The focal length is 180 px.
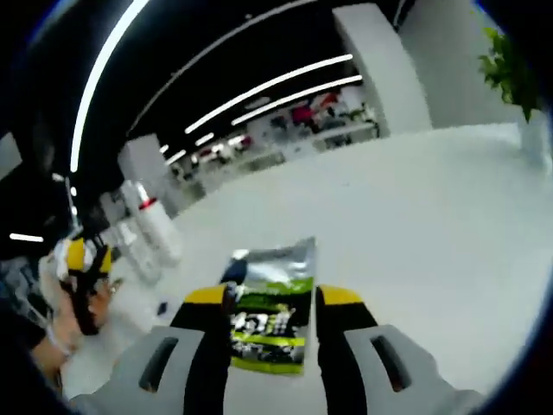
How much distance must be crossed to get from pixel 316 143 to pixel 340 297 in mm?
2382

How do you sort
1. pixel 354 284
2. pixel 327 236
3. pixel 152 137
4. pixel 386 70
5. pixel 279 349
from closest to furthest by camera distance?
pixel 279 349
pixel 354 284
pixel 327 236
pixel 386 70
pixel 152 137

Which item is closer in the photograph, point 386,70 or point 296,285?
point 296,285

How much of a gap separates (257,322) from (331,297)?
3.31 inches

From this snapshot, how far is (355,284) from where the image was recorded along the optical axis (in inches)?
5.57

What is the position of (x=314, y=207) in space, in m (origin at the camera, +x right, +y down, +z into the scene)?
(0.071, 0.001, 0.317)

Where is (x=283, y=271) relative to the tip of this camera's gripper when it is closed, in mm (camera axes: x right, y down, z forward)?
(-1, 14, 64)

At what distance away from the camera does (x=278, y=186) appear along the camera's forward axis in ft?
1.786

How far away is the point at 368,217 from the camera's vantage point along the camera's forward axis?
22.7 cm

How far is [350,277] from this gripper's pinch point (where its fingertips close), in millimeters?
65

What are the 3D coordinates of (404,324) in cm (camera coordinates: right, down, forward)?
(9.2, 8.3, 8.5)

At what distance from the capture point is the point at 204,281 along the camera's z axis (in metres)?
0.226

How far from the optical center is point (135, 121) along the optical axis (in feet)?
8.894

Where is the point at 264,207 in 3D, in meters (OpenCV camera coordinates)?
(-0.021, 0.002, 0.412)

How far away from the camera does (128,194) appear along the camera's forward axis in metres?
0.293

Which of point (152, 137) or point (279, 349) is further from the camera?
point (152, 137)

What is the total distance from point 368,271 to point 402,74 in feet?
8.757

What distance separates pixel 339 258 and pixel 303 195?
0.749 ft

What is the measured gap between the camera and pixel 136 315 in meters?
0.181

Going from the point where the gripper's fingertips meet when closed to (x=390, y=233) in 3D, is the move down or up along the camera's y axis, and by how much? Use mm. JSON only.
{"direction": "up", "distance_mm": 25}

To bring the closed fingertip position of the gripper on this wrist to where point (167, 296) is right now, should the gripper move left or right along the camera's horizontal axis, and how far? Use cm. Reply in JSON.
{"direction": "left", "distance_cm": 16.8}

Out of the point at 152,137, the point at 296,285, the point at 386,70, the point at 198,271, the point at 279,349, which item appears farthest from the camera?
the point at 152,137

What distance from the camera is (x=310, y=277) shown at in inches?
6.65

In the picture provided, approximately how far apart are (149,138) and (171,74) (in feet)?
6.007

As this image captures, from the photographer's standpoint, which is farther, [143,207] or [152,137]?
[152,137]

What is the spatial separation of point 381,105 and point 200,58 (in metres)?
2.689

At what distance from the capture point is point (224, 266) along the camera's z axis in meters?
0.246
